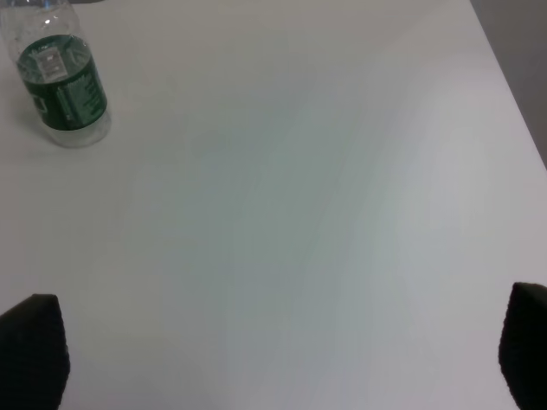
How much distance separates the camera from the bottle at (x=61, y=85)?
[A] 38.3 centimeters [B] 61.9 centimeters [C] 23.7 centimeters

[A] 38.3 centimeters

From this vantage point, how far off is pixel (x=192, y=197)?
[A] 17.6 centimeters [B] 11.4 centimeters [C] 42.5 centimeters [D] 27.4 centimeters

[C] 42.5 centimeters

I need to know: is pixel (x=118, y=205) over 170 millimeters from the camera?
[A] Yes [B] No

[A] Yes

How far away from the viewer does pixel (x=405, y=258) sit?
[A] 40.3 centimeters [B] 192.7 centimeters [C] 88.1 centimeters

[A] 40.3 centimeters

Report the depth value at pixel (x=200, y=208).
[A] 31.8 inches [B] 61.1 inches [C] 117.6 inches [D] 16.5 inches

[D] 16.5 inches

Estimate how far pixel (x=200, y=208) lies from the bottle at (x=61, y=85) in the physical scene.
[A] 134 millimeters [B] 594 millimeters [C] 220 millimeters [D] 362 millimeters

[A] 134 millimeters

